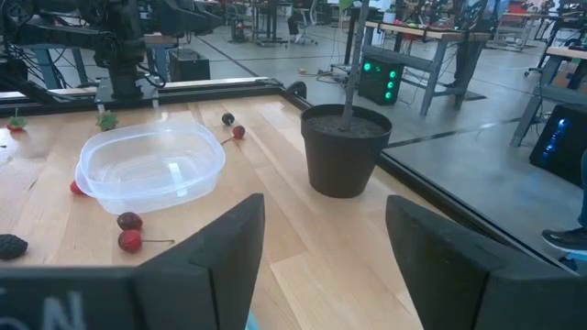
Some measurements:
(1) How far is the fingertip position from the red berry near column 129, row 221? Give it in inches. A rough figure will do.
Solution: about 11 inches
(2) How far is the fingertip position from the dark berry near column 13, row 246? Give it in inches. A rough figure will do.
Solution: about 13 inches
